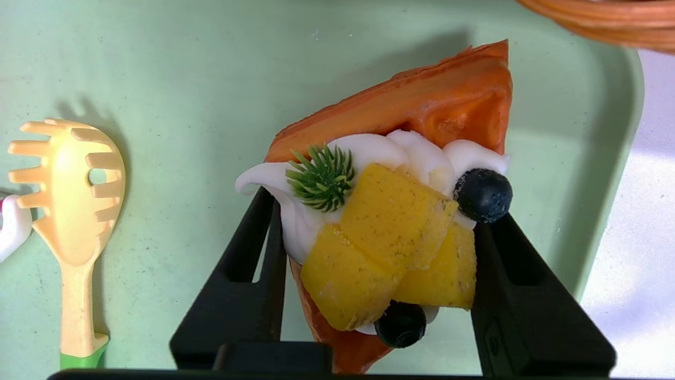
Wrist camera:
**please estimate depth for the surface at column 196, row 125
a: 25.7 centimetres
b: 14.1 centimetres**
b

**Seen from the camera, which is farther off, the surface at column 130, row 234 or the surface at column 457, row 239?
a: the surface at column 130, row 234
b: the surface at column 457, row 239**
a

**Answer this for the image: the surface at column 466, row 276 closer to the camera than the surface at column 134, row 86?
a: Yes
b: No**
a

**Is it the surface at column 649, row 339 or the surface at column 311, row 257 that's farther from the camera?
a: the surface at column 311, row 257
b: the surface at column 649, row 339**
b

